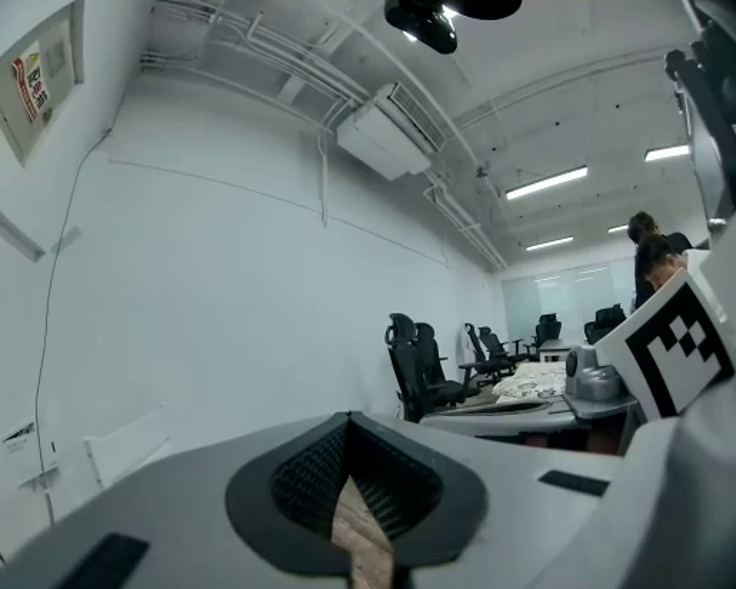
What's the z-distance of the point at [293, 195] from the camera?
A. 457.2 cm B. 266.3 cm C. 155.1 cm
C
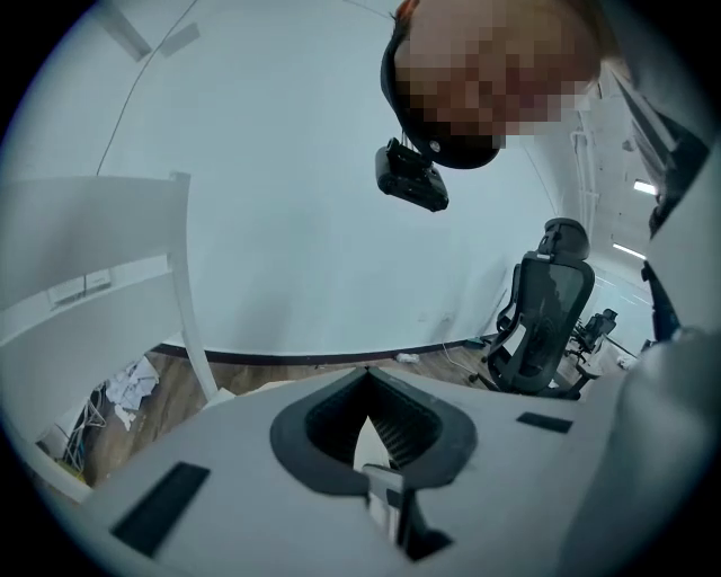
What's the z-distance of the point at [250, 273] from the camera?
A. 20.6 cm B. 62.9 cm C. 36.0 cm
B
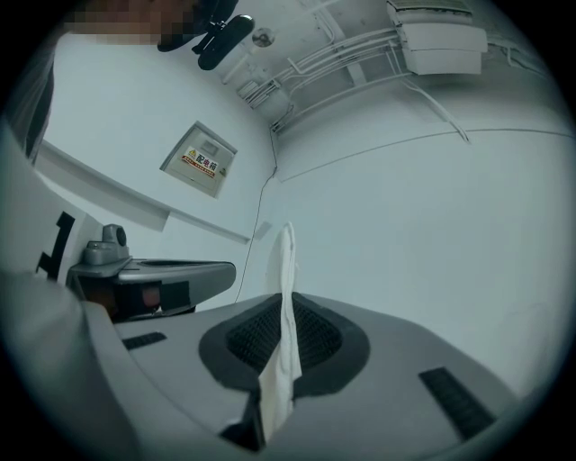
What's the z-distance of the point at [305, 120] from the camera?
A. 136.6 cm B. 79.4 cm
A
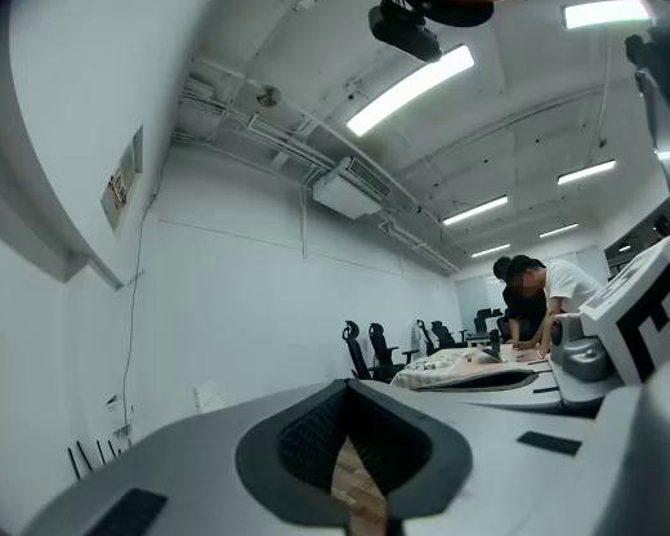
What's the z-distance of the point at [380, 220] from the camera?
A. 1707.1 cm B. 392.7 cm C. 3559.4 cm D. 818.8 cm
B
